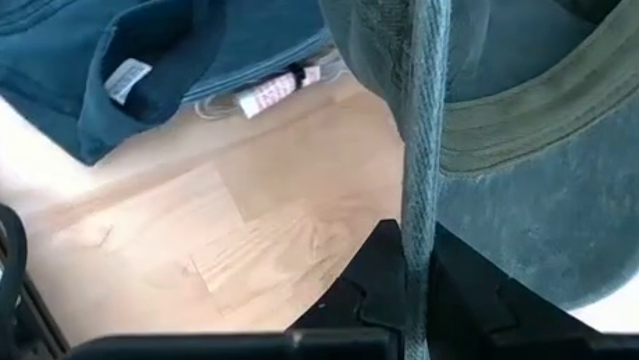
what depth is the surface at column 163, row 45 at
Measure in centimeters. 26.4 centimetres
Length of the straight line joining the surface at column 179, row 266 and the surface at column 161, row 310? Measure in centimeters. 2.8 centimetres
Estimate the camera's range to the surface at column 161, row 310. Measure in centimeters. 28.8 centimetres
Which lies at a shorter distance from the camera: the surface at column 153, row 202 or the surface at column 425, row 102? the surface at column 425, row 102
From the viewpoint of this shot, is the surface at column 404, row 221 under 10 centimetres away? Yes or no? yes
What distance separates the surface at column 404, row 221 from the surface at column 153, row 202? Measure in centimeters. 23.3 centimetres
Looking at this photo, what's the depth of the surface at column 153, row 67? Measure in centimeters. 25.6 centimetres
